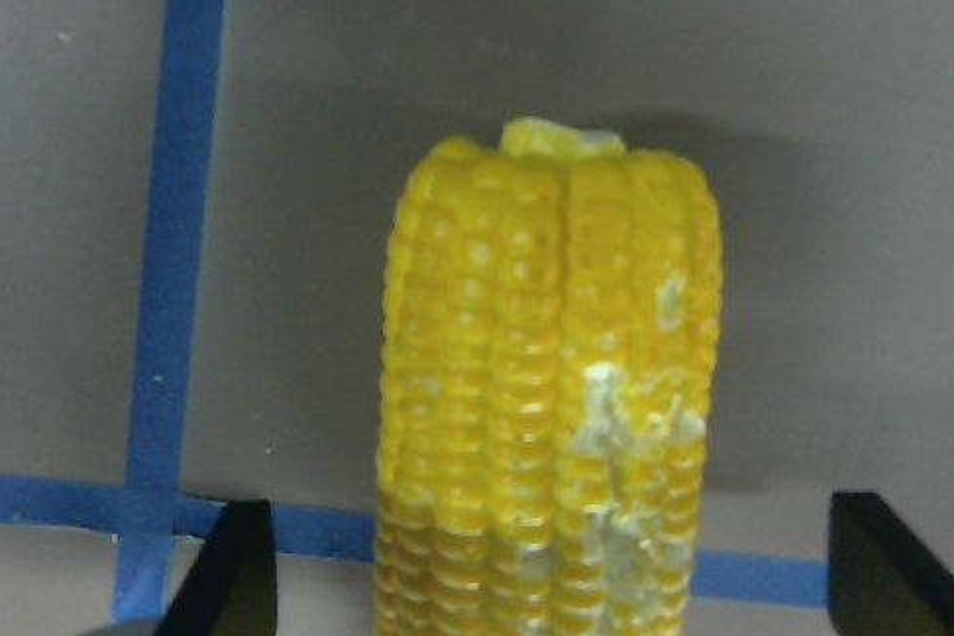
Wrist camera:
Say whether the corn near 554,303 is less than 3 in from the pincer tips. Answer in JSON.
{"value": true}
